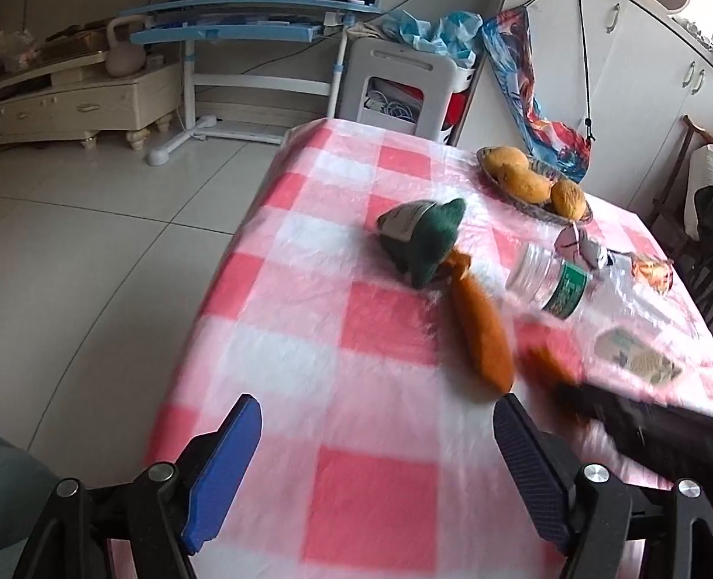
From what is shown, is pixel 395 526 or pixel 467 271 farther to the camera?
pixel 467 271

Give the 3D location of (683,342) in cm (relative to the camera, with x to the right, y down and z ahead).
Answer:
(32.0, 4.8, 24.2)

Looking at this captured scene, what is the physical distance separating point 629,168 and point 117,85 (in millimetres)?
1914

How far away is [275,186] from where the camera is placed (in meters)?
0.28

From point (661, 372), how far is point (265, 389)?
249 mm

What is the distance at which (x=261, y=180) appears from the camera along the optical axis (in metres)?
1.09

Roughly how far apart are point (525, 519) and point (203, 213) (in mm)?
997

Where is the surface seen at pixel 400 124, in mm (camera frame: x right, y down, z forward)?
(135, -531, 1074)

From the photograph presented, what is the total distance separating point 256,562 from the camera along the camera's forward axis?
104 mm

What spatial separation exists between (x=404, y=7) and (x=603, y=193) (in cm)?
102.7

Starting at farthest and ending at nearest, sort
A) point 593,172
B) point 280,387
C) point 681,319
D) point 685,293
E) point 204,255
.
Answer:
point 593,172 → point 204,255 → point 685,293 → point 681,319 → point 280,387

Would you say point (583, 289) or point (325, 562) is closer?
point (325, 562)

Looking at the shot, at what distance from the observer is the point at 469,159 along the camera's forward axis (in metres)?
0.39

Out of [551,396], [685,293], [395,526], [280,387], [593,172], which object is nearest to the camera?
[395,526]

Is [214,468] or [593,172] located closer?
[214,468]

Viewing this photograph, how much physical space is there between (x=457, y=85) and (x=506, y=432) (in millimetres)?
1101

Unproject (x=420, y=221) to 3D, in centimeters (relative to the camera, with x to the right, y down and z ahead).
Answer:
(3.9, -4.2, 21.6)

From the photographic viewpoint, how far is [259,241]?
0.23 m

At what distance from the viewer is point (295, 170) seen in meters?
0.30

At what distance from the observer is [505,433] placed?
9.7 cm

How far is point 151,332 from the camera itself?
0.64 meters

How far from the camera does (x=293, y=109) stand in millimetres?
1309

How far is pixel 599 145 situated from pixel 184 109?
1559 mm
